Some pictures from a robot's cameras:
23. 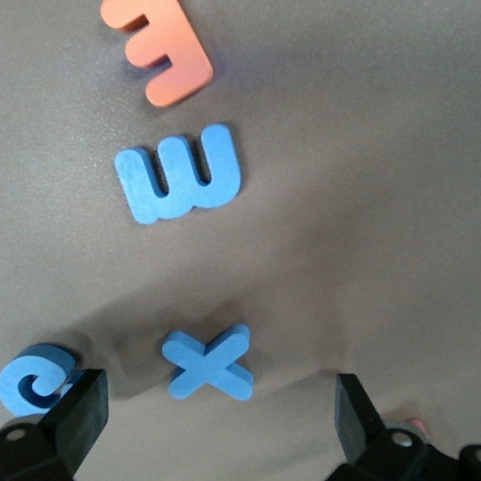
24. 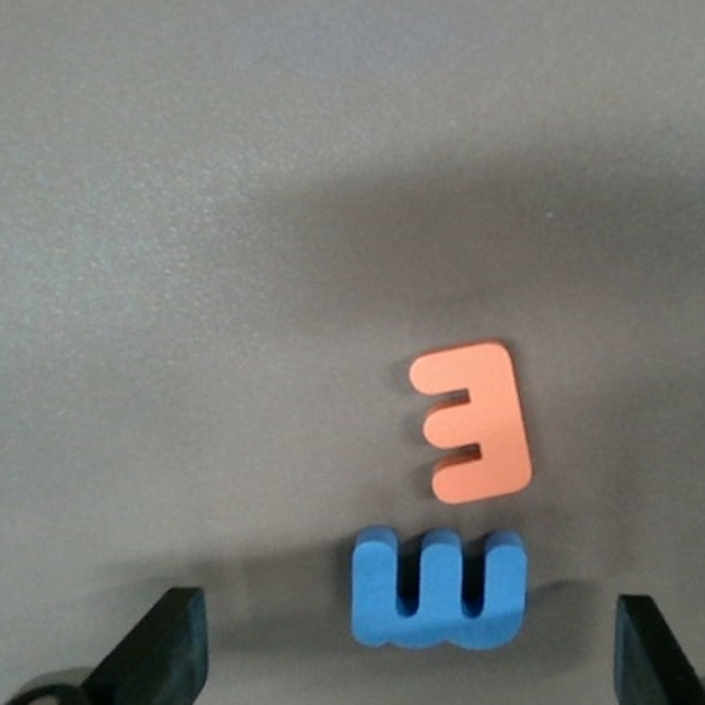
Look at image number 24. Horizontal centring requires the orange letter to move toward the left.
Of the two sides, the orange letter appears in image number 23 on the left.
